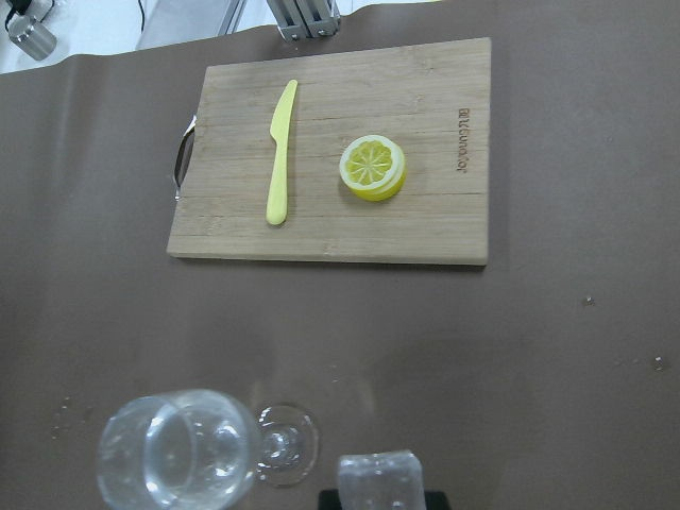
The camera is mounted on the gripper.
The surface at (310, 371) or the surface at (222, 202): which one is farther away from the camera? Ranking the surface at (310, 371) and the surface at (222, 202) by depth, the farther comes out as the surface at (222, 202).
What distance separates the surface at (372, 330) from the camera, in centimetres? The scene depth at the surface at (372, 330) is 45.2 cm.
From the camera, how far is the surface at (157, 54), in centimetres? The surface at (157, 54) lies at roughly 64.9 cm from the camera.
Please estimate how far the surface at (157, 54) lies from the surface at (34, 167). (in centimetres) The surface at (34, 167) lies at a distance from the surface at (157, 54) of about 22.1 cm.
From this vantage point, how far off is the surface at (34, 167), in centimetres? The scene depth at the surface at (34, 167) is 64.8 cm.
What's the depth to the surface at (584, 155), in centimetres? By my estimate, the surface at (584, 155) is 44.7 cm from the camera.
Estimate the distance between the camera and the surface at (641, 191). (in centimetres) Relative to the camera, the surface at (641, 191) sits at a depth of 42.4 cm.
